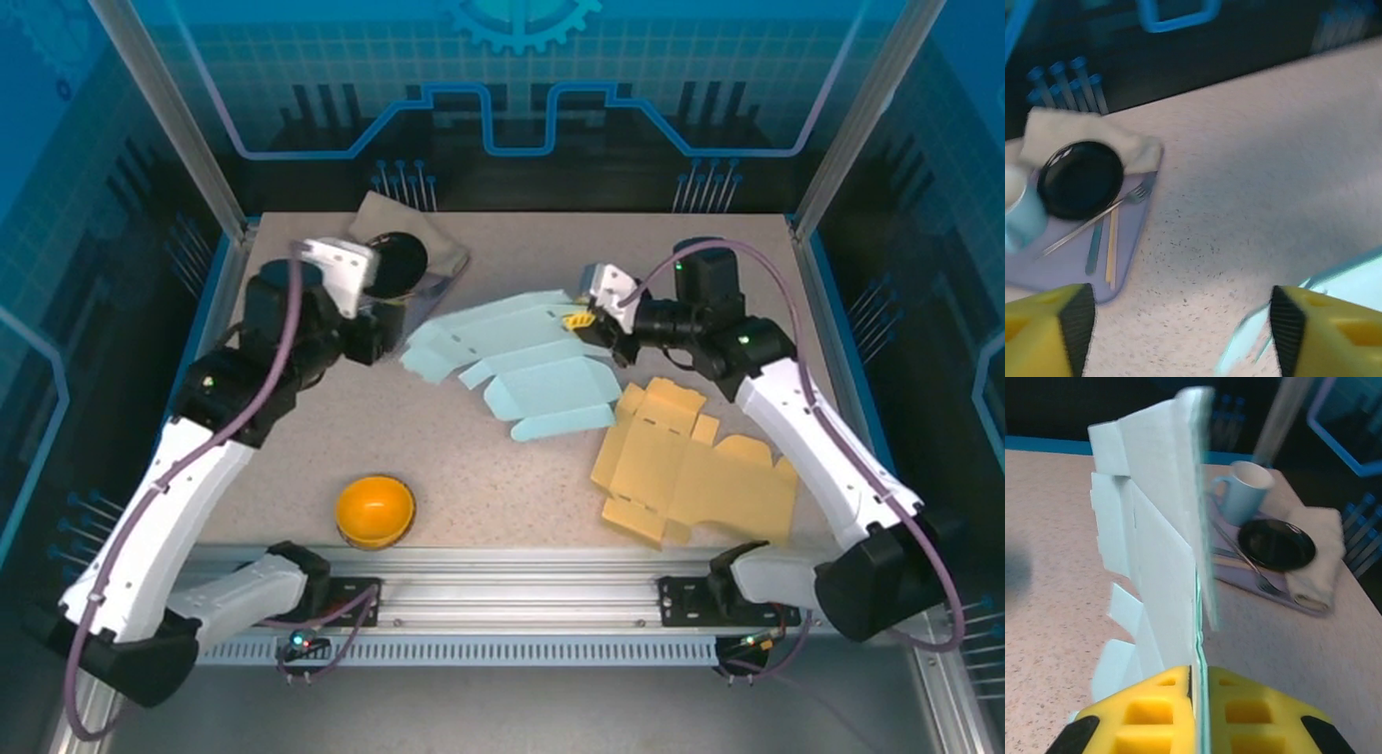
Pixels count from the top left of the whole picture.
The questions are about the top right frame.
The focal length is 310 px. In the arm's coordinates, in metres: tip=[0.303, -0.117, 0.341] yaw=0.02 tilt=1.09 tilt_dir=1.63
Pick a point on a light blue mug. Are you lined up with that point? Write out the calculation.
Light blue mug: at (1005, 206)
Where the gripper would land if lowered vertically: (1200, 375)
Gap right in the image ≈ -0.263 m
Gap up in the image ≈ 0.192 m
Image right, in the arm's axes = (cos(yaw), sin(yaw)) = (cos(0.02), sin(0.02)) = (1.000, 0.020)
Image up, in the arm's axes = (-sin(yaw), cos(yaw)) = (-0.020, 1.000)
Move = gap right * image right + gap up * image up = -0.263 * (1.000, 0.020) + 0.192 * (-0.020, 1.000) = (-0.267, 0.187) m
New position = tip + move = (0.303, -0.117) + (-0.267, 0.187) = (0.036, 0.070) m
Distance to move = sqrt((-0.267)^2 + 0.187^2) = 0.326 m
Lined up (within 0.02 m)? 0.326 >= 0.02, so no
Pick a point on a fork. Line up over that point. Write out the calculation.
Fork: at (1132, 195)
Where the gripper would land if lowered vertically: (1200, 375)
Gap right in the image ≈ -0.104 m
Gap up in the image ≈ 0.255 m
Image right, in the arm's axes = (cos(yaw), sin(yaw)) = (cos(0.02), sin(0.02)) = (1.000, 0.020)
Image up, in the arm's axes = (-sin(yaw), cos(yaw)) = (-0.020, 1.000)
Move = gap right * image right + gap up * image up = -0.104 * (1.000, 0.020) + 0.255 * (-0.020, 1.000) = (-0.109, 0.253) m
New position = tip + move = (0.303, -0.117) + (-0.109, 0.253) = (0.194, 0.136) m
Distance to move = sqrt((-0.109)^2 + 0.253^2) = 0.275 m
Already lined up (within 0.02 m)? 0.275 >= 0.02, so no
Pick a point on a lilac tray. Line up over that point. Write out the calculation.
Lilac tray: at (1127, 251)
Where the gripper would land if lowered vertically: (1200, 375)
Gap right in the image ≈ -0.104 m
Gap up in the image ≈ 0.158 m
Image right, in the arm's axes = (cos(yaw), sin(yaw)) = (cos(0.02), sin(0.02)) = (1.000, 0.020)
Image up, in the arm's axes = (-sin(yaw), cos(yaw)) = (-0.020, 1.000)
Move = gap right * image right + gap up * image up = -0.104 * (1.000, 0.020) + 0.158 * (-0.020, 1.000) = (-0.107, 0.156) m
New position = tip + move = (0.303, -0.117) + (-0.107, 0.156) = (0.196, 0.039) m
Distance to move = sqrt((-0.107)^2 + 0.156^2) = 0.189 m
Already lined up (within 0.02 m)? 0.189 >= 0.02, so no
